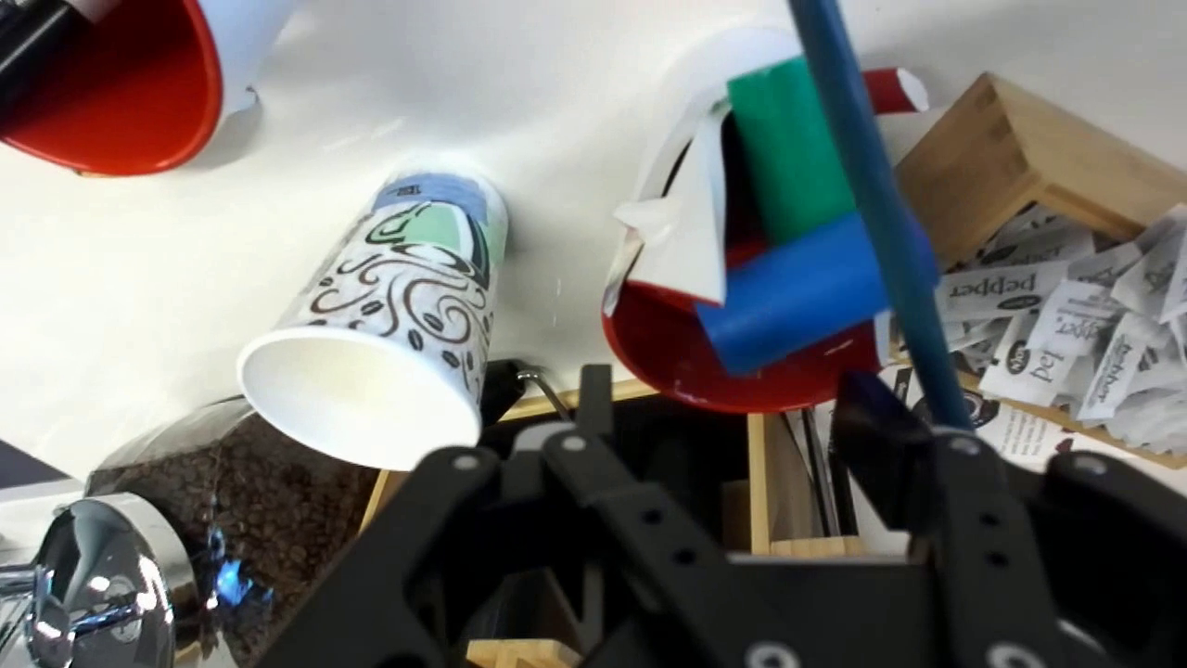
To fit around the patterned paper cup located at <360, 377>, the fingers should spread 7.1 cm.
